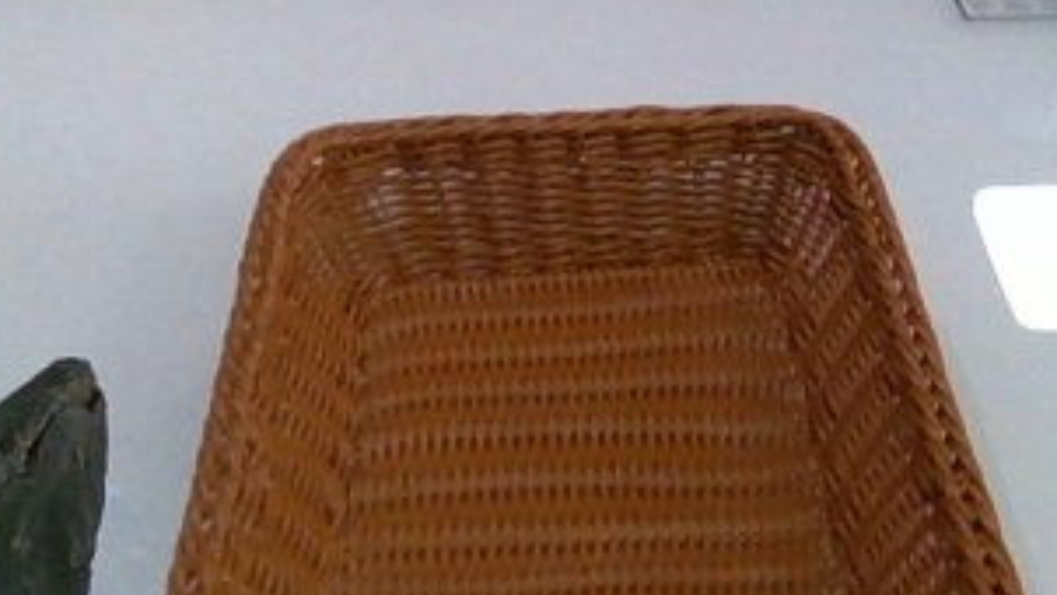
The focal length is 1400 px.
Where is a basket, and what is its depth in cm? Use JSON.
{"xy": [603, 138], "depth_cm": 57.3}
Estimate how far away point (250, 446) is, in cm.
44.7
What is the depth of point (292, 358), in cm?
49.3
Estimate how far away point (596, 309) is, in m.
0.568
